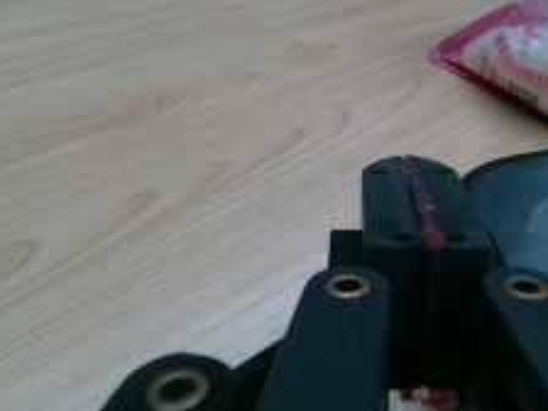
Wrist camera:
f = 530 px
Q: Is it pixel x=106, y=201 or pixel x=177, y=91 that's closer to the camera?
A: pixel x=106, y=201
Q: Which would the camera see as farther away: pixel x=59, y=59 or pixel x=13, y=402?
A: pixel x=59, y=59
Q: Now find how far pixel x=167, y=253 is from pixel x=59, y=59. I need it in cm. Leave out the unit.
A: 15.5
Q: Depth to pixel x=111, y=165, please. I need it in cm. Leave out the unit.
A: 25.4
Q: From this vantage point, how far off is pixel x=167, y=253 (cm)? Leave out the unit.
A: 22.0
Q: Distance of pixel x=52, y=277 from the lens (cm)? Leave out the unit.
A: 21.0
Q: Distance, pixel x=52, y=277 to pixel x=106, y=201 (cm)? Leave out the unit.
A: 4.1
